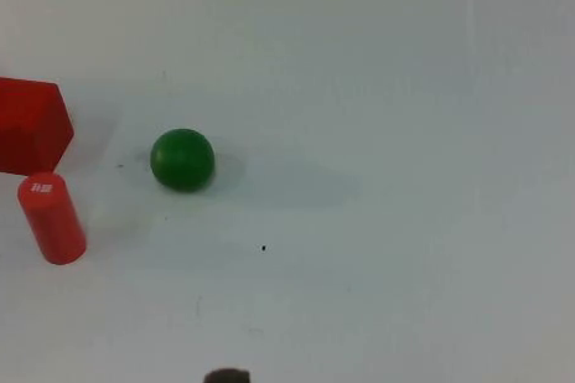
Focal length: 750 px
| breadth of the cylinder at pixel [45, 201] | 2.7 cm. |
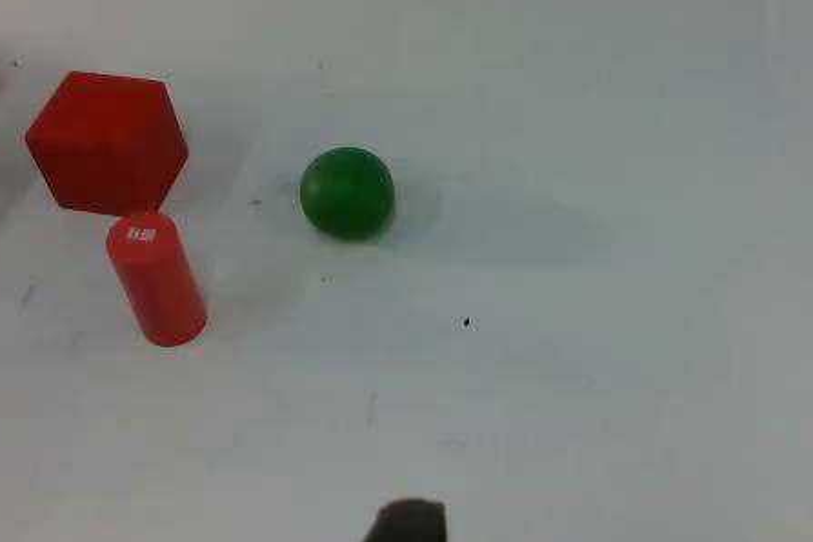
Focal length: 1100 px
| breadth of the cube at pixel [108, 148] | 7.7 cm. |
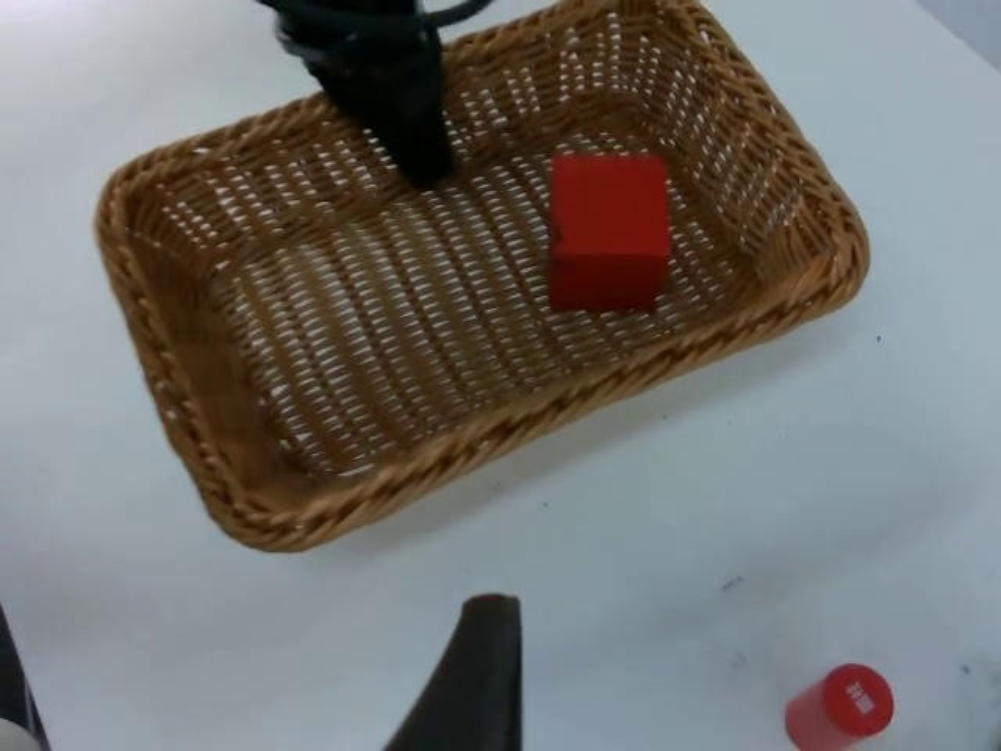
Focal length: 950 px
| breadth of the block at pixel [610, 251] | 6.1 cm. |
